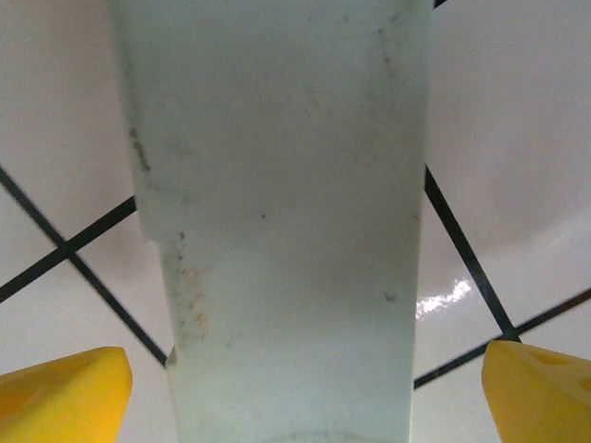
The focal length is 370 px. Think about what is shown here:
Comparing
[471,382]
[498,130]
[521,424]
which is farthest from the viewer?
[471,382]

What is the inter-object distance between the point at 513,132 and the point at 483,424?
10.1 cm

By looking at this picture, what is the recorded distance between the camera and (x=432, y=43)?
0.10 m

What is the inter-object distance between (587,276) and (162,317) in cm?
13.4

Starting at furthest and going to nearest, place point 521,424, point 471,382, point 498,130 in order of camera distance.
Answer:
point 471,382 → point 498,130 → point 521,424

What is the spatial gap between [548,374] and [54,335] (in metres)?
0.14

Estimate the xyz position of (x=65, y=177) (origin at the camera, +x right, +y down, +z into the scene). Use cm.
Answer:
(-6.4, -1.2, 10.4)

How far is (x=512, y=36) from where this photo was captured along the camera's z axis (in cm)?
9.6

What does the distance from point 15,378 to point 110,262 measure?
1.67 inches

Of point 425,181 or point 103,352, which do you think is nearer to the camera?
point 103,352

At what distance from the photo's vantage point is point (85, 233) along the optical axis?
4.28 inches

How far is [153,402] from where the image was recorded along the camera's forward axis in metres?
0.13

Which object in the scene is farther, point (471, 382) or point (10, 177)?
point (471, 382)

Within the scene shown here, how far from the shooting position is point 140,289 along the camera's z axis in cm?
11.4

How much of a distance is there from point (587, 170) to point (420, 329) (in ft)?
0.22

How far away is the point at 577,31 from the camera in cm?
9.6

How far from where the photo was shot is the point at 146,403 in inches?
4.95

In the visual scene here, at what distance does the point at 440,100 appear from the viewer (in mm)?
100

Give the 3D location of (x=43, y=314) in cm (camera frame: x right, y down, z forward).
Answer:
(-7.9, 2.9, 11.6)

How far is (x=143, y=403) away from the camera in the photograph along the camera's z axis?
0.13 meters

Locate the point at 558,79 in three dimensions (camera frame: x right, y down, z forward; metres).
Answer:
(0.070, -0.038, 0.099)

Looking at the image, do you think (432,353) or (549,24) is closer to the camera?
(549,24)

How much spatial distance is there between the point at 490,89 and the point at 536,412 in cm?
7.8
